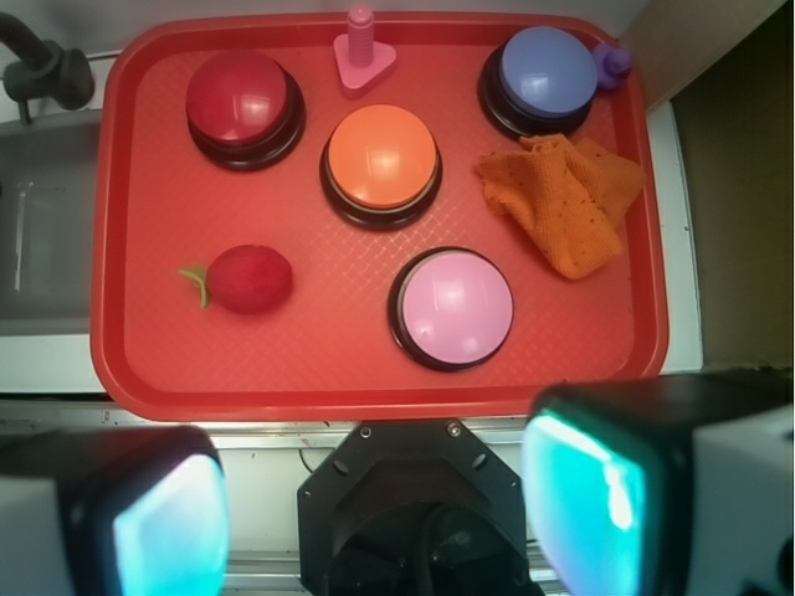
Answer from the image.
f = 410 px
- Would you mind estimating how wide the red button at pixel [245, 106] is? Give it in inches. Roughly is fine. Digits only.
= 3
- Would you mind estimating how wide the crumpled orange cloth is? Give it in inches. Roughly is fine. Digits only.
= 4
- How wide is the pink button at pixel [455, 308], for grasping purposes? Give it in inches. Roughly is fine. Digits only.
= 3
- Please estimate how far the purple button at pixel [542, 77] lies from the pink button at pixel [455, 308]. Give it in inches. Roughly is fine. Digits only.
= 7
